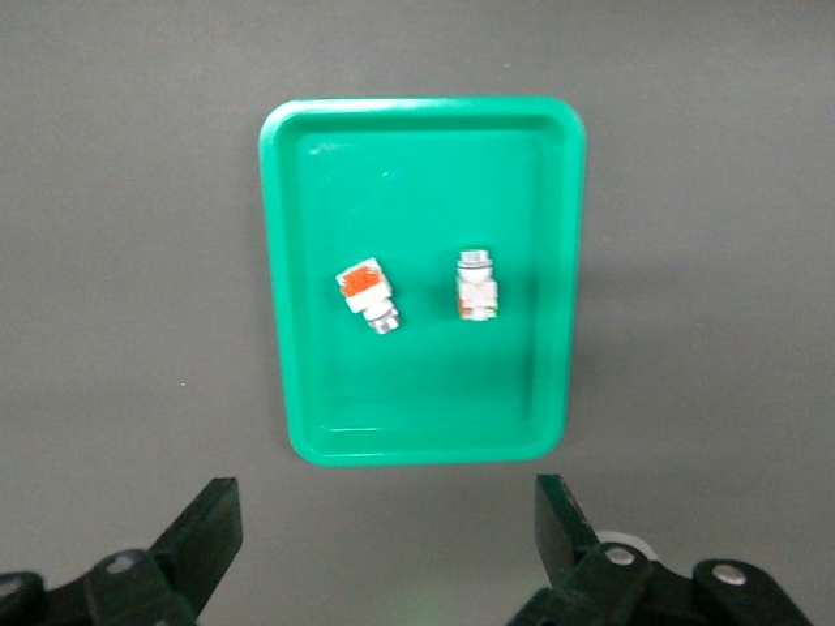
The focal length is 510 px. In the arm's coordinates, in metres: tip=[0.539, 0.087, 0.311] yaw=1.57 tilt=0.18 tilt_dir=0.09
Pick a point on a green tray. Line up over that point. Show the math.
Green tray: pixel (405, 181)
Spot straight below the gripper: (404, 295)
Error right in the image ≈ 0.004 m
Error up in the image ≈ 0.103 m
Image right, in the arm's axes = (cos(yaw), sin(yaw)) = (cos(1.57), sin(1.57)) = (0.001, 1.000)
Image up, in the arm's axes = (-sin(yaw), cos(yaw)) = (-1.000, 0.001)
Move = error right × image right + error up × image up = 0.004 × (0.001, 1.000) + 0.103 × (-1.000, 0.001) = (-0.103, 0.004) m
Target = tip + move = (0.539, 0.087) + (-0.103, 0.004) = (0.436, 0.091) m
Length of the move = √((-0.103)² + 0.004²) = 0.103 m
Lined up before moving (within 0.02 m)? 0.103 ≥ 0.02, so no
